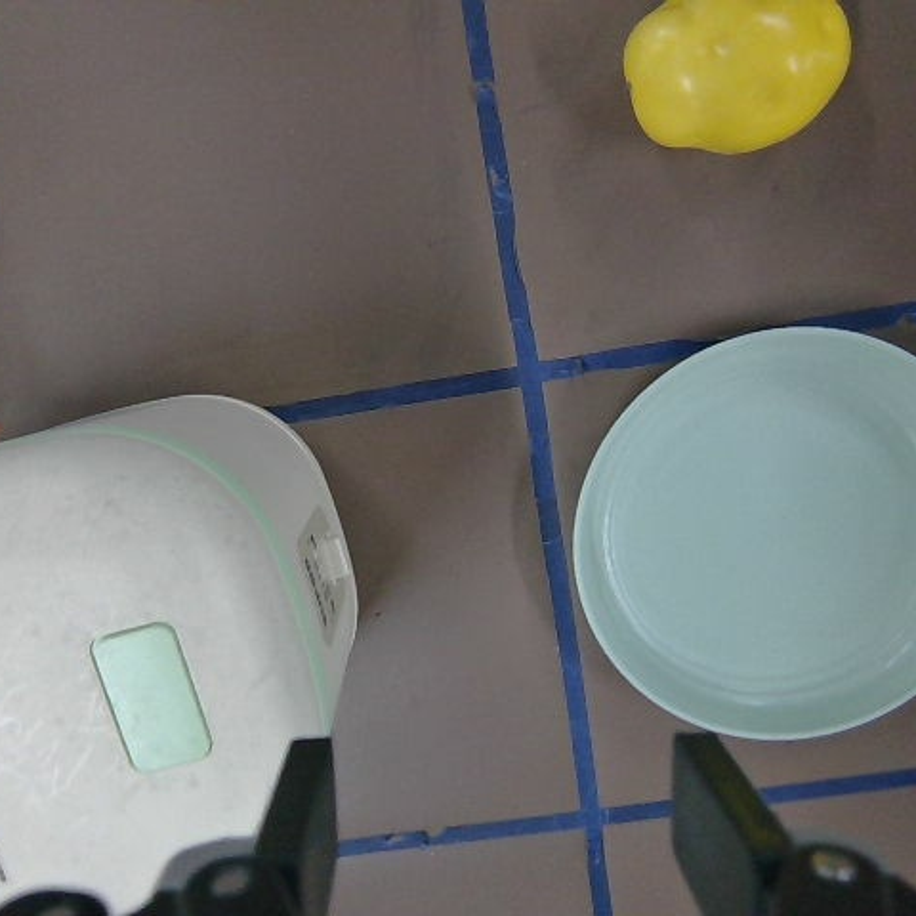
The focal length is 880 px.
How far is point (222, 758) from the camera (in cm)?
26.9
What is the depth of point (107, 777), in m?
0.27
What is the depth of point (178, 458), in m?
0.27
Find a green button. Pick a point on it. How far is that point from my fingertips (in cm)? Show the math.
Where the fingertips would meet: at (502, 783), depth ≈ 16.0 cm
Green button: at (140, 663), depth ≈ 26.2 cm
Ahead = object depth − fingertip depth = 26.2 − 16.0 = 10.2 cm
Right of the fingertips ≈ -10.1 cm
Down from the fingertips ≈ 0.3 cm
Distance = √(ahead² + right² + down²) = √(10.2² + (-10.1)² + 0.3²) = 14.4 cm
